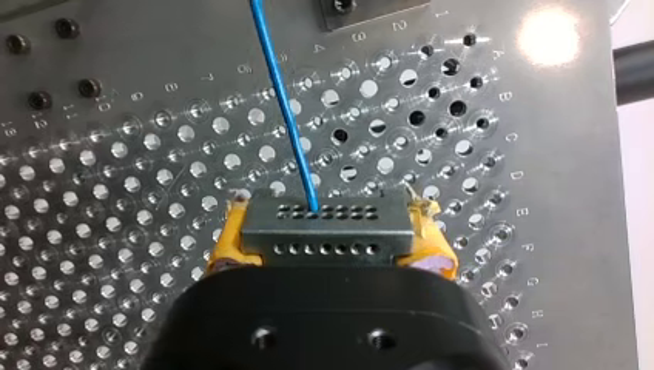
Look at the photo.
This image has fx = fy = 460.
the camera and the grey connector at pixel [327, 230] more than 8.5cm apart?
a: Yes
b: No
a
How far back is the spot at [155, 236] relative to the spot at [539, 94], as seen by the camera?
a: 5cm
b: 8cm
a
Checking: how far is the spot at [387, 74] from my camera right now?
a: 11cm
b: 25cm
b
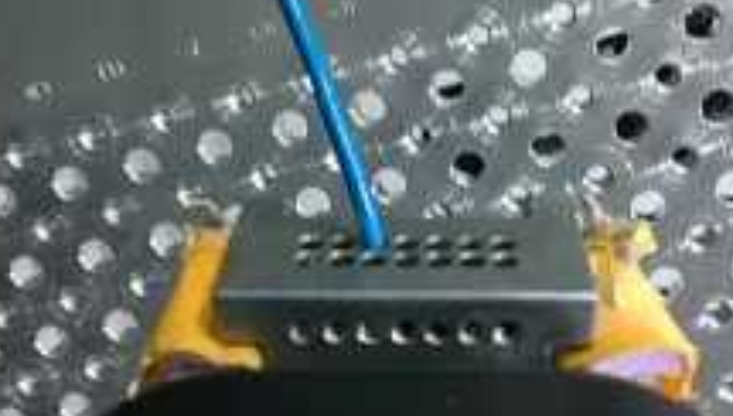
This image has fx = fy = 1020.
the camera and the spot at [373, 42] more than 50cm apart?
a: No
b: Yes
a
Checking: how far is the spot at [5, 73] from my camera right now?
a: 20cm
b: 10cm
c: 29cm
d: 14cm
c
